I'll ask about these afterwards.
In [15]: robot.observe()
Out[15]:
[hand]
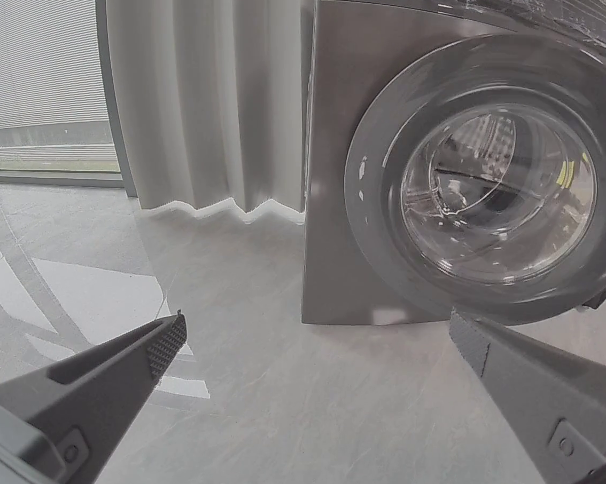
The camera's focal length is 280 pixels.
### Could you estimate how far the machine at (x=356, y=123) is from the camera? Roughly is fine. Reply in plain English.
Approximately 40 cm.

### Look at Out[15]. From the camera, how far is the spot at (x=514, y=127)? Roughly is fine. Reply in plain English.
39 cm from the camera.

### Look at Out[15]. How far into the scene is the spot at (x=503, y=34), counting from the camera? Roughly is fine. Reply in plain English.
29 cm from the camera.

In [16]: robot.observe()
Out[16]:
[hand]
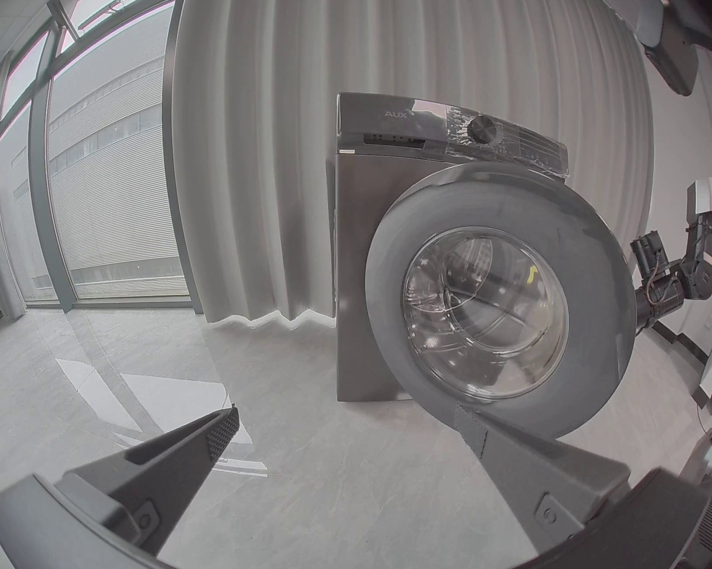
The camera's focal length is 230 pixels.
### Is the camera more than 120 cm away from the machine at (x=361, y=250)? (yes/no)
no

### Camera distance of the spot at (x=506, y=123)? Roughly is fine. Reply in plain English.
40 cm from the camera.

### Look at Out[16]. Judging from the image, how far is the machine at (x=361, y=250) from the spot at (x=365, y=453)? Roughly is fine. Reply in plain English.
Looks like 56 cm.

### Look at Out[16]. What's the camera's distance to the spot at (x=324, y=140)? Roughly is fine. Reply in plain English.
Maybe 81 cm.

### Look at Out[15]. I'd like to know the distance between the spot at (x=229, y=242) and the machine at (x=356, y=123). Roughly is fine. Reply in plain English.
The distance is about 73 cm.

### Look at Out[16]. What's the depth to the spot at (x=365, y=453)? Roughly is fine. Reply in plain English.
It's about 56 cm away.

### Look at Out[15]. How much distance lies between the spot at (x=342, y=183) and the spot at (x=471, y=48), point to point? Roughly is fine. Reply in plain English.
Estimated: 31 cm.

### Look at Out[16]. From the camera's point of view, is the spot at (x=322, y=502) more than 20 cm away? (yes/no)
yes

